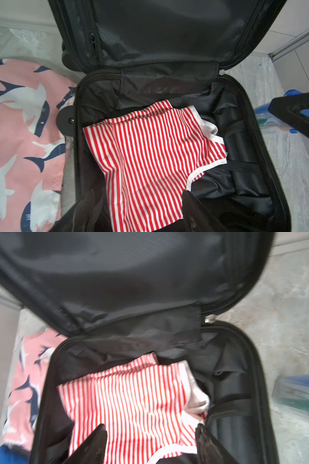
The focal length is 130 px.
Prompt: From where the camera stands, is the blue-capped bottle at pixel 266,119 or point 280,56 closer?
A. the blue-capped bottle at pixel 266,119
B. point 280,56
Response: A. the blue-capped bottle at pixel 266,119

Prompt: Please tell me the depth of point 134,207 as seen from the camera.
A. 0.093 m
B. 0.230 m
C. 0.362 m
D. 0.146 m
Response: B. 0.230 m

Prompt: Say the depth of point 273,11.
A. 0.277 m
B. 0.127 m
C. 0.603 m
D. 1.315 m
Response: A. 0.277 m

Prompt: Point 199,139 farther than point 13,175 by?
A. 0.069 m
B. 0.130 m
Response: B. 0.130 m

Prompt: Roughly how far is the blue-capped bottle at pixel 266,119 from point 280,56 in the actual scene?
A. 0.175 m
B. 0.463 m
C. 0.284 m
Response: B. 0.463 m

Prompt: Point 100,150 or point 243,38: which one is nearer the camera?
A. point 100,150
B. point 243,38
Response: A. point 100,150

